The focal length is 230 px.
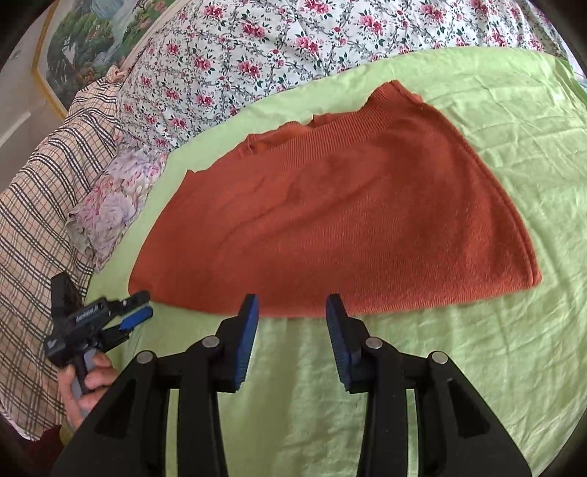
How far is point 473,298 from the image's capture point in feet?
0.31

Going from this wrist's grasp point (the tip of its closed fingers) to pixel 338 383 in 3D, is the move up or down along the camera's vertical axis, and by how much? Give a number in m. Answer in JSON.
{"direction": "down", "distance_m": 0.044}

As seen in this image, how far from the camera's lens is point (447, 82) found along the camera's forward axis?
0.697 ft

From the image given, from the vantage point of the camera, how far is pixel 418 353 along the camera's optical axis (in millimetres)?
98

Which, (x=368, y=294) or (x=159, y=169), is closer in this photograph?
(x=368, y=294)

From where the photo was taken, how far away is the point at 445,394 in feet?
0.16

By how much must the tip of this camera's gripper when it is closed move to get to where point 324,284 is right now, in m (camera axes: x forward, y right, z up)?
(0.036, 0.022, 0.006)

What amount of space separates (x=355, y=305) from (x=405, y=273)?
0.126ft

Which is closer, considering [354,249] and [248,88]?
[354,249]

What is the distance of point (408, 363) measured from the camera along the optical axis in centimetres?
6.9

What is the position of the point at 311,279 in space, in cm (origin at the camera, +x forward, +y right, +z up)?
(17.6, 1.5, -2.8)

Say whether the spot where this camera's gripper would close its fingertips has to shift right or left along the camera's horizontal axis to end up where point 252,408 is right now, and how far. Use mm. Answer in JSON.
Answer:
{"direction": "left", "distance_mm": 30}

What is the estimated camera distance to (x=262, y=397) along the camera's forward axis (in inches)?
5.26

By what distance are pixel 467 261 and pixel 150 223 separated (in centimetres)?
57.7

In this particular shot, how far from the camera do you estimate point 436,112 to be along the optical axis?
0.17m

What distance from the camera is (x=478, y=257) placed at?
10.3 cm

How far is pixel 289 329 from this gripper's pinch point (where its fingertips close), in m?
0.04

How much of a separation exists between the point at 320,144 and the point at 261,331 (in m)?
0.24

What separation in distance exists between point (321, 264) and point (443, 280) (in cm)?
9.5

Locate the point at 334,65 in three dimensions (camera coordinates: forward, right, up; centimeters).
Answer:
(33.9, 8.1, 35.0)

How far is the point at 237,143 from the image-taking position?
1.370 feet

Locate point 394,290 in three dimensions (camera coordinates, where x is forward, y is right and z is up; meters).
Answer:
(0.128, 0.063, -0.029)

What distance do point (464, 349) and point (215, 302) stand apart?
21.1 cm

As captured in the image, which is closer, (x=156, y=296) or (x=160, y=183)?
(x=156, y=296)

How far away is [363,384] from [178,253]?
0.951ft

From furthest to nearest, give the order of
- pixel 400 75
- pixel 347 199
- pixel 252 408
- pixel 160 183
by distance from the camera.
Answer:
pixel 160 183 > pixel 400 75 > pixel 347 199 > pixel 252 408

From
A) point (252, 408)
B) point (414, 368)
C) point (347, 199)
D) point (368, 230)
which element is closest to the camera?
point (414, 368)
